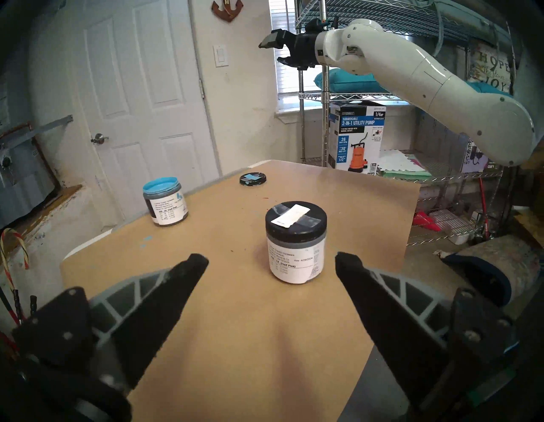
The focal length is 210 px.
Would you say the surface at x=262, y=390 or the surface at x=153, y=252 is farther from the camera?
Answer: the surface at x=153, y=252
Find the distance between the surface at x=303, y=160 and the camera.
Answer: 128.4 cm
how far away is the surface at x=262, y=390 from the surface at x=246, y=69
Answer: 129.4 cm
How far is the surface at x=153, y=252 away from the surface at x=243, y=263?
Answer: 15.7 cm
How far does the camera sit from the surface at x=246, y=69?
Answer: 105.7 cm
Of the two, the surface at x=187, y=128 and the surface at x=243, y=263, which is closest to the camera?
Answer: the surface at x=243, y=263
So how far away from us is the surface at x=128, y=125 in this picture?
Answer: 117.6 cm
